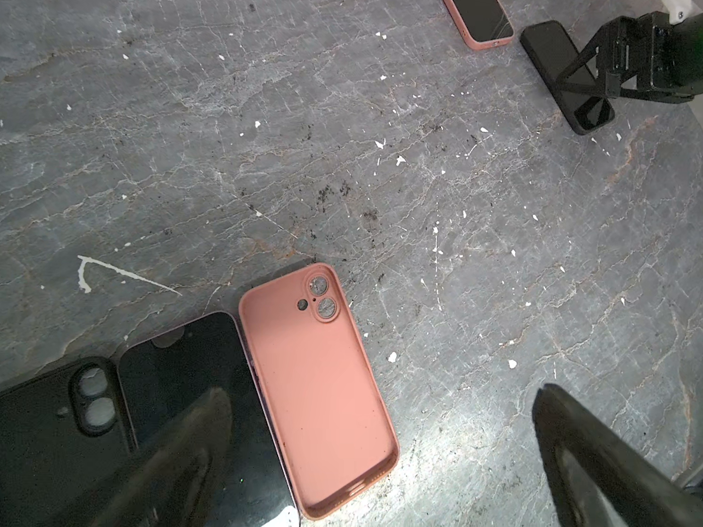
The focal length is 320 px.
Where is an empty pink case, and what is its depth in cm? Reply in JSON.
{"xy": [319, 382], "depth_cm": 23.4}
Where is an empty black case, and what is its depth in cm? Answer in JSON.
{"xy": [44, 441], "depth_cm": 18.4}
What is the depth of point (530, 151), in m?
0.362
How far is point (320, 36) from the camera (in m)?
0.325
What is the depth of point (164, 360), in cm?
20.8
